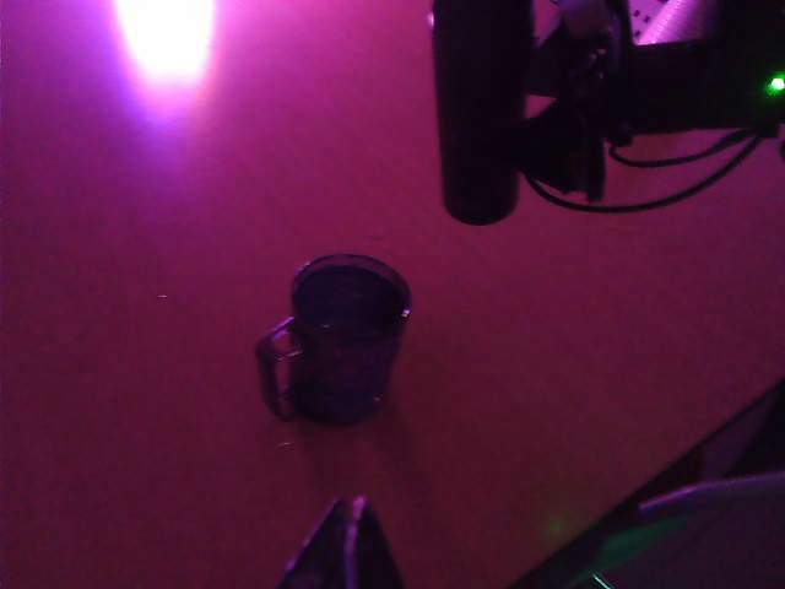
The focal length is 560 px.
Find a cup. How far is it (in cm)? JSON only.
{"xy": [344, 338], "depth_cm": 33.7}
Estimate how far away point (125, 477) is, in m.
0.352
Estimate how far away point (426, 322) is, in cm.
49.4
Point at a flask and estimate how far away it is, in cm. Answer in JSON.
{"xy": [482, 111], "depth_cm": 37.2}
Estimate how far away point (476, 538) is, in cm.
36.1
